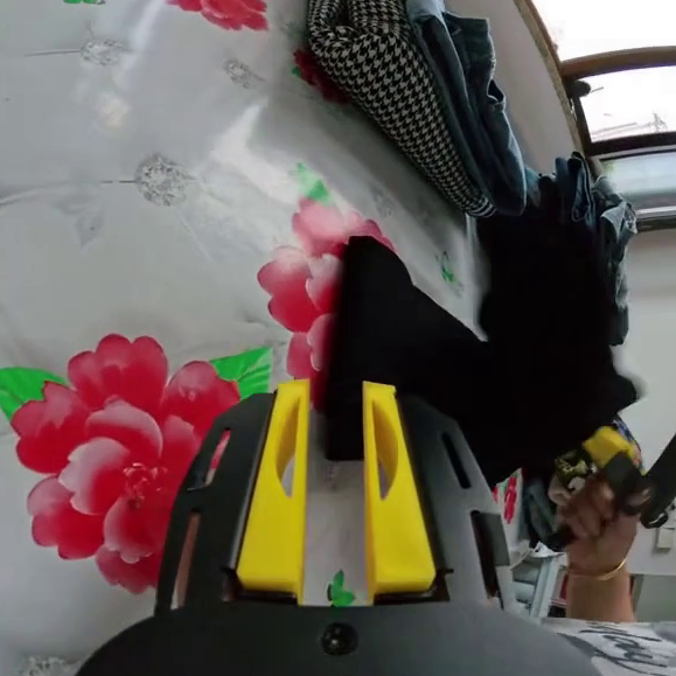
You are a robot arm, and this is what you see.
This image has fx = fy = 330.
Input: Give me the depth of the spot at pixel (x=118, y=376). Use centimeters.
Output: 14.0 centimeters
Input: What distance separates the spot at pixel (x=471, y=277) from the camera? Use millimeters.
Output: 524 millimeters
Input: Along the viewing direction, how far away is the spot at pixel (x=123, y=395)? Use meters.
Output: 0.140 meters
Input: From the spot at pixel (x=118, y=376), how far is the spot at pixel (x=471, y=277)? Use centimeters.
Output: 51.9 centimeters
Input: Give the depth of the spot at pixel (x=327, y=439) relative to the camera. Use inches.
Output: 9.1 inches
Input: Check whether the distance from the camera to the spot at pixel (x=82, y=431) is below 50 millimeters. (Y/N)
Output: N
